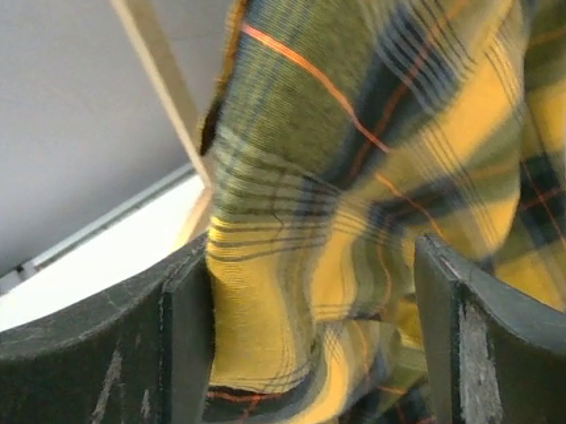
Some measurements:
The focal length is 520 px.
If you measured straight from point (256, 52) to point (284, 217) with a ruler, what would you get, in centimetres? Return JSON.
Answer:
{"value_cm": 4.5}
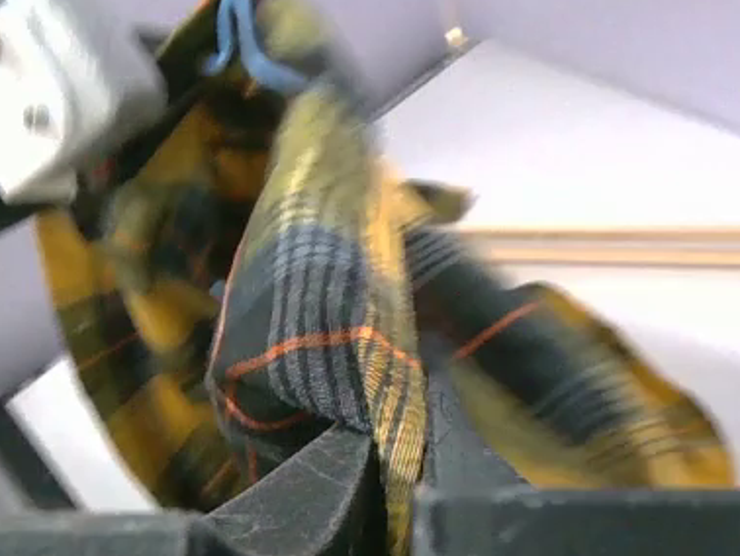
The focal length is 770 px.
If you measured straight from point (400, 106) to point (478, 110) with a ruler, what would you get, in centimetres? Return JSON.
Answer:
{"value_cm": 10.3}
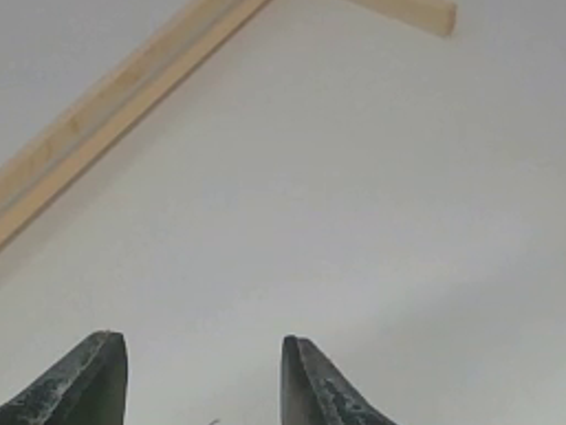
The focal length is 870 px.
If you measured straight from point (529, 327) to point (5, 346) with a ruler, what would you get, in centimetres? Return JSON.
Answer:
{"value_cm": 28.8}
